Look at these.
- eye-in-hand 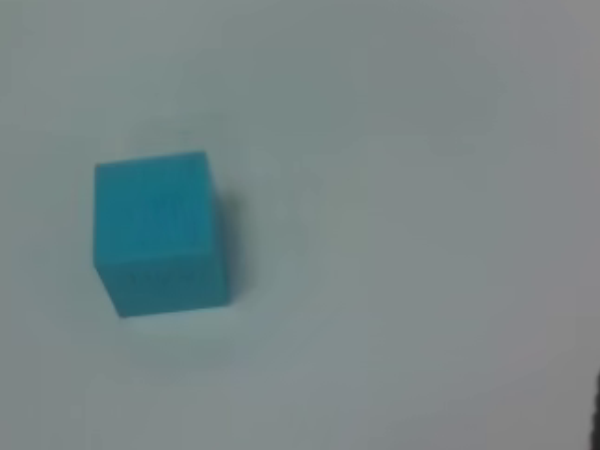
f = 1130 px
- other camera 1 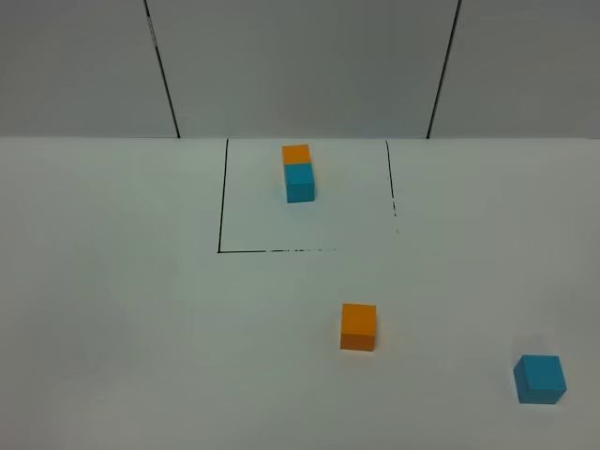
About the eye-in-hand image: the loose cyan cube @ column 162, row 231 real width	4 centimetres
